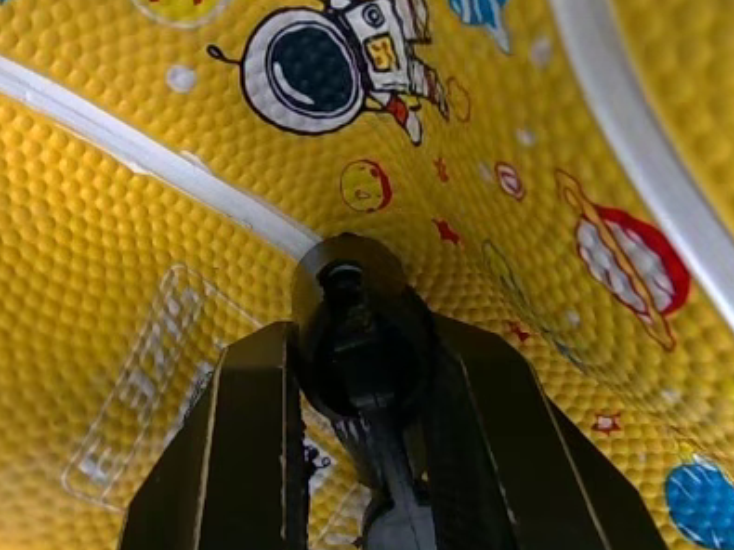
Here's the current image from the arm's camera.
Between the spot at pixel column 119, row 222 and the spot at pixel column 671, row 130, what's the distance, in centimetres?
approx 6.4cm
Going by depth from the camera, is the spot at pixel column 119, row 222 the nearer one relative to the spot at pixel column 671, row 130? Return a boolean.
False
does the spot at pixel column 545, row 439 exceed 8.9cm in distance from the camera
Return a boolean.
False
